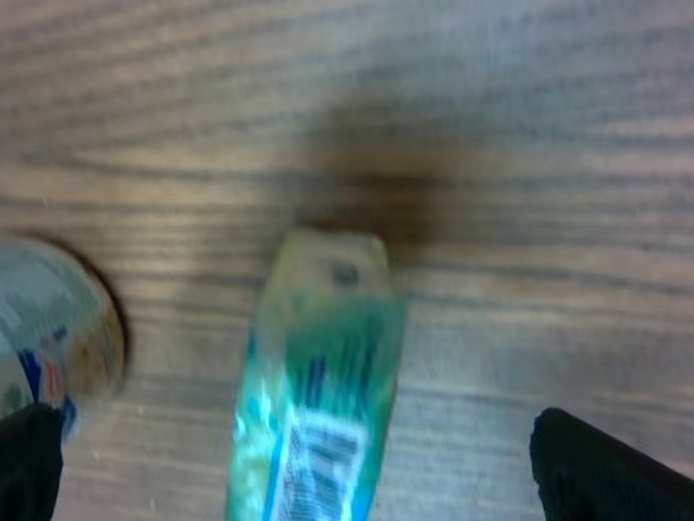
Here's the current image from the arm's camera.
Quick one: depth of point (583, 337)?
Roughly 129 millimetres from the viewpoint.
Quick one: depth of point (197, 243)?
Roughly 137 millimetres from the viewpoint.
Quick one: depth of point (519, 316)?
Roughly 130 millimetres from the viewpoint.
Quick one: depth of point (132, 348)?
Roughly 148 millimetres from the viewpoint.
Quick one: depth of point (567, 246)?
Roughly 125 millimetres from the viewpoint.
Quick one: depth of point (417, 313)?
Roughly 134 millimetres from the viewpoint.
